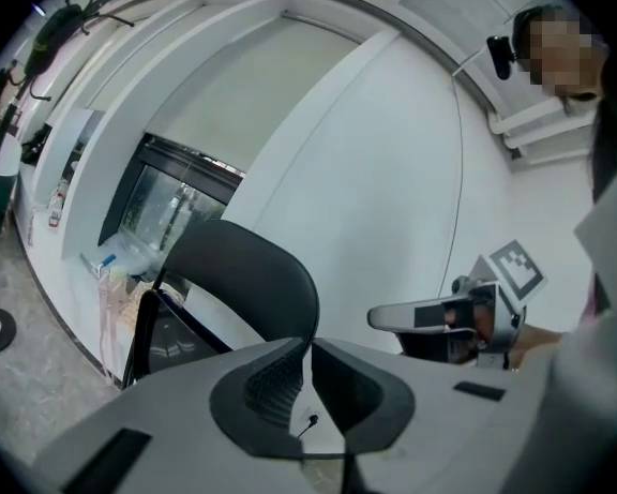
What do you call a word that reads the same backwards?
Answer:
A palindrome
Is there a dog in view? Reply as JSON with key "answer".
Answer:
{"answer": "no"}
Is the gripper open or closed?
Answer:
The gripper is slightly open, with a narrow gap between its jaws.
What's the straight distance from the chair at [235, 282] over to the spot at [352, 237]? Measure in cm. Number only.
Answer:
35.6
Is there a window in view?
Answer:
Yes, there is a dark-framed window in view.
